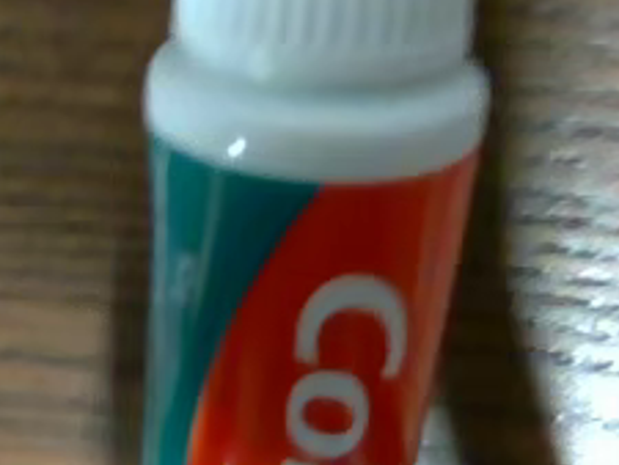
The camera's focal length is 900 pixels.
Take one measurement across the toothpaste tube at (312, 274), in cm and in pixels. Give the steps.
Real size ~ 2.1 cm
Endpoints: (156, 271), (453, 278)
Size in pixels = sqrt((453 - 156)**2 + (278 - 271)**2) = 297 px
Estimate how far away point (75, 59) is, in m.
0.071
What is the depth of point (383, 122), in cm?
5.5
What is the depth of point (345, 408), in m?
0.062
